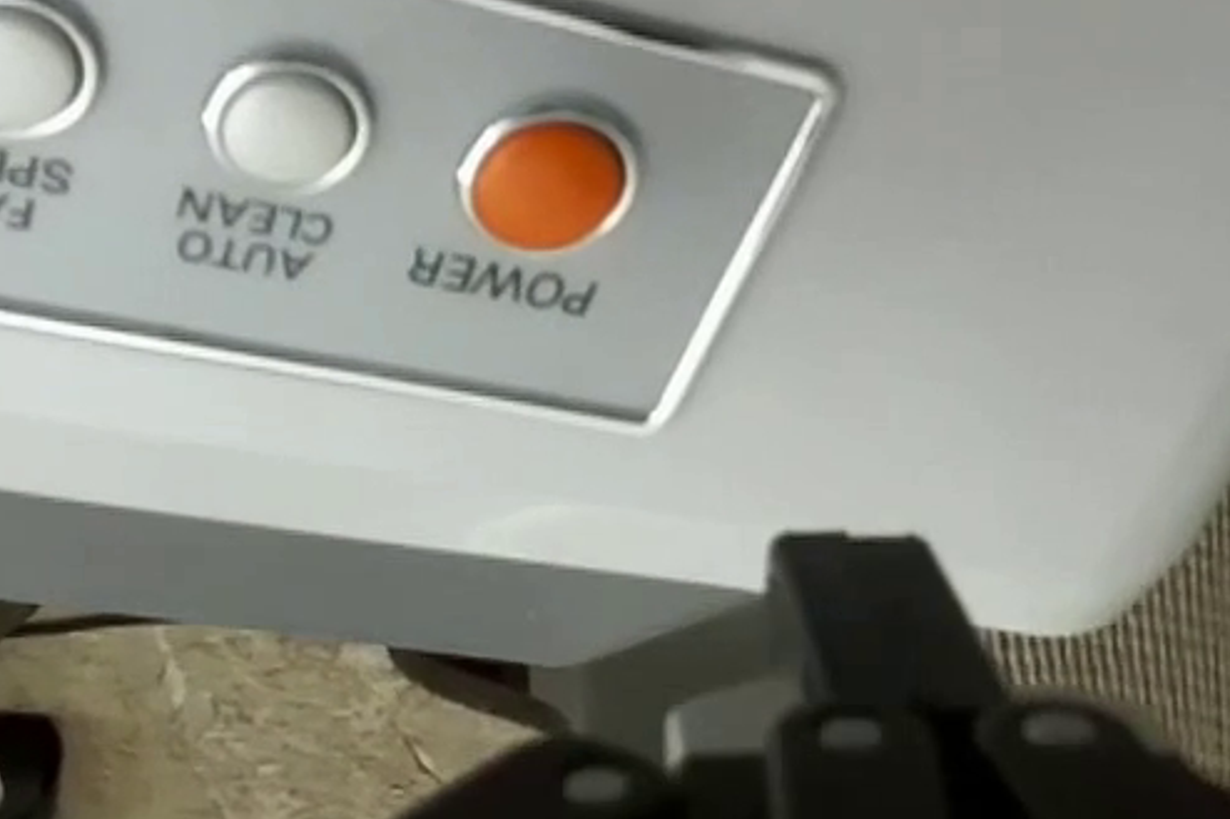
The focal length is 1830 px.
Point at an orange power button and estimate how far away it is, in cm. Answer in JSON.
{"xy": [549, 180], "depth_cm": 17.8}
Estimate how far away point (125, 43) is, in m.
0.163
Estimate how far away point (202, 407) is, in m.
0.194
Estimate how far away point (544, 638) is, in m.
0.331
